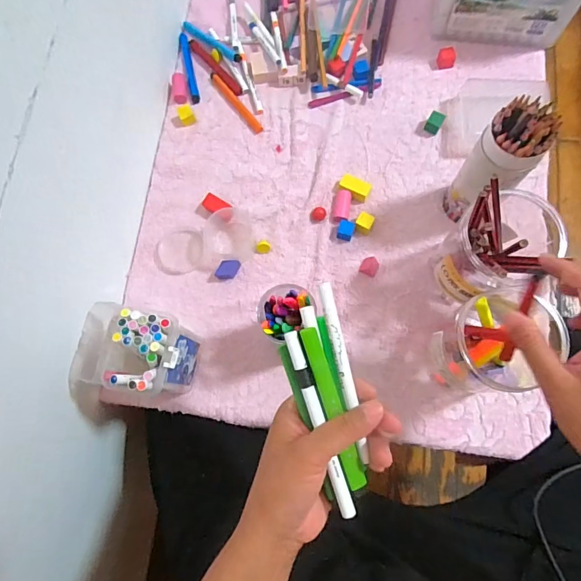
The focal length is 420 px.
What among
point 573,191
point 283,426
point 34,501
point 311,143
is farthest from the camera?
point 573,191

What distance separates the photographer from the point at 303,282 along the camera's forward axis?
554 millimetres

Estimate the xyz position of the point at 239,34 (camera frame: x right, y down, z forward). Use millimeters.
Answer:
(-80, -401, 658)

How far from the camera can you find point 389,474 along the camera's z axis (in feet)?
3.002

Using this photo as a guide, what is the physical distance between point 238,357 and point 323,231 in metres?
0.202

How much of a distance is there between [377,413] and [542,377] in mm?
120

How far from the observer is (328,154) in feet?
1.958

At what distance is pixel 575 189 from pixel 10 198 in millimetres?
1205

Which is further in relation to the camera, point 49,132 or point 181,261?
point 181,261

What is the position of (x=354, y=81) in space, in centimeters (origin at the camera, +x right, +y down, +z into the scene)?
(9.3, -30.5, 61.2)

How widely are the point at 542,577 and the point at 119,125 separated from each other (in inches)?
26.72

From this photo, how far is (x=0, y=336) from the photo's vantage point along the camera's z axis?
376mm

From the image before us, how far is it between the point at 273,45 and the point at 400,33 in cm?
20.1

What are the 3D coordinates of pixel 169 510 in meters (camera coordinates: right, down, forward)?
(-0.160, 0.291, 0.555)

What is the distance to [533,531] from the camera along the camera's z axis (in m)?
0.446

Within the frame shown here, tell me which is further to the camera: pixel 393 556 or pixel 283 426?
pixel 393 556

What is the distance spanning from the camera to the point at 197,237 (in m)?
0.582

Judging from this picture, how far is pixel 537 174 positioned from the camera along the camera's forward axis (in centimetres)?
56.6

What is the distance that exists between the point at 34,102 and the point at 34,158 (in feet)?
0.163

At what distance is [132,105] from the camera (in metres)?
0.555

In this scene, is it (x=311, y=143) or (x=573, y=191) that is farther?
(x=573, y=191)

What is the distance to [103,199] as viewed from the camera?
1.667ft

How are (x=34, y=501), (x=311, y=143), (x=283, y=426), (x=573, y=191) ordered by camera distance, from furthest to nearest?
1. (x=573, y=191)
2. (x=311, y=143)
3. (x=34, y=501)
4. (x=283, y=426)
